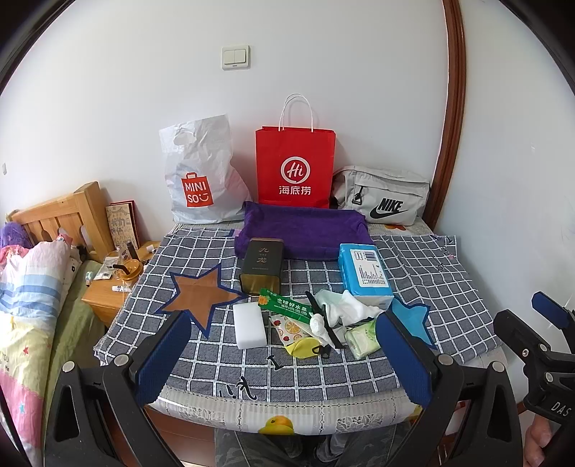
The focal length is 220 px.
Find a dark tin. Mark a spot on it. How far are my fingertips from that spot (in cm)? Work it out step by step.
Where the fingertips would meet: pixel (283, 307), depth ≈ 13.1 cm
Dark tin: pixel (261, 266), depth ≈ 42.9 cm
Forward = object depth − fingertip depth = 42.9 − 13.1 = 29.8 cm
Right of the fingertips ≈ -4.3 cm
Down from the fingertips ≈ -0.2 cm
Straight-line distance = √(forward² + right² + down²) = √(29.8² + (-4.3)² + (-0.2)²) = 30.1 cm
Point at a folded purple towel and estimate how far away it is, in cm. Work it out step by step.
Pixel: (306, 230)
Edge pixels: (235, 230), (369, 234)
Size in the image = √((369 − 235)² + (234 − 230)²) = 134 px
Physical size ≈ 38.6 cm
Distance = focal length × physical size ÷ size in the image = 220 × 38.6 ÷ 134 = 63.4 cm
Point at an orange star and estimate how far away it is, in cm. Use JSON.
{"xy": [201, 296], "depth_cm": 43.3}
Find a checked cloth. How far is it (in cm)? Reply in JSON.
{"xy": [431, 273], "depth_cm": 49.6}
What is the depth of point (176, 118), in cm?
59.4
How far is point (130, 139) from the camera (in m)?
0.614
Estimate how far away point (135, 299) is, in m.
0.399
